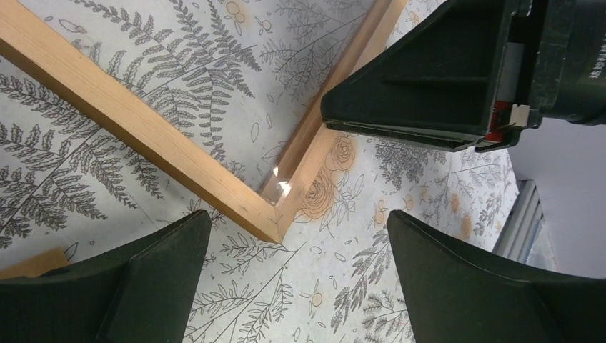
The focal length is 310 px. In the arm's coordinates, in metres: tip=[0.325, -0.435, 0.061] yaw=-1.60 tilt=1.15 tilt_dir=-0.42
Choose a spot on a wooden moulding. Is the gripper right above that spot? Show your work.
Wooden moulding: at (34, 48)
Where the gripper would land: (271, 213)
Gap right in the picture: about -0.104 m
Gap up in the picture: about 0.059 m
Picture right, in the arm's axes = (cos(yaw), sin(yaw)) = (cos(-1.60), sin(-1.60)) = (-0.029, -1.000)
Picture up, in the arm's axes = (-sin(yaw), cos(yaw)) = (1.000, -0.029)
Move = gap right * picture right + gap up * picture up = -0.104 * (-0.029, -1.000) + 0.059 * (1.000, -0.029) = (0.062, 0.102) m
Goal = tip + move = (0.325, -0.435) + (0.062, 0.102) = (0.387, -0.333) m
Distance to move = sqrt(0.062^2 + 0.102^2) = 0.119 m
Lined up (within 0.02 m)? 0.119 >= 0.02, so no
